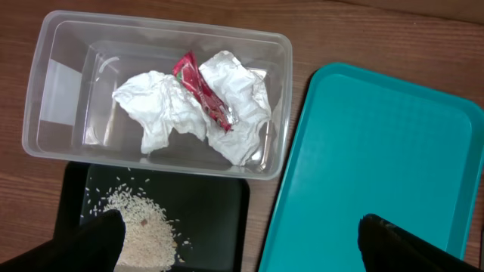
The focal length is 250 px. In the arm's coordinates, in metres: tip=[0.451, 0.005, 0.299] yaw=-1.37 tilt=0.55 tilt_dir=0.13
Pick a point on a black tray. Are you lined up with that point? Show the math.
Black tray: at (204, 200)
Spot straight below the gripper: (234, 179)
Gap right in the image ~ -0.046 m
Gap up in the image ~ -0.040 m
Image right, in the arm's axes = (cos(yaw), sin(yaw)) = (cos(-1.37), sin(-1.37)) = (0.199, -0.980)
Image up, in the arm's axes = (-sin(yaw), cos(yaw)) = (0.980, 0.199)
Move = gap right * image right + gap up * image up = -0.046 * (0.199, -0.980) + (-0.040) * (0.980, 0.199) = (-0.048, 0.037) m
New position = tip + move = (0.451, 0.005) + (-0.048, 0.037) = (0.403, 0.042) m
Length of the move = sqrt((-0.048)**2 + 0.037**2) = 0.061 m
Lined up (within 0.02 m)? 0.061 >= 0.02, so no
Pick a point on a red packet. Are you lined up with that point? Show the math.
Red packet: at (187, 74)
Spot straight below the gripper: (234, 179)
Gap right in the image ~ -0.071 m
Gap up in the image ~ 0.152 m
Image right, in the arm's axes = (cos(yaw), sin(yaw)) = (cos(-1.37), sin(-1.37)) = (0.199, -0.980)
Image up, in the arm's axes = (-sin(yaw), cos(yaw)) = (0.980, 0.199)
Move = gap right * image right + gap up * image up = -0.071 * (0.199, -0.980) + 0.152 * (0.980, 0.199) = (0.135, 0.100) m
New position = tip + move = (0.451, 0.005) + (0.135, 0.100) = (0.586, 0.105) m
Length of the move = sqrt(0.135**2 + 0.100**2) = 0.168 m
Lined up (within 0.02 m)? 0.168 >= 0.02, so no
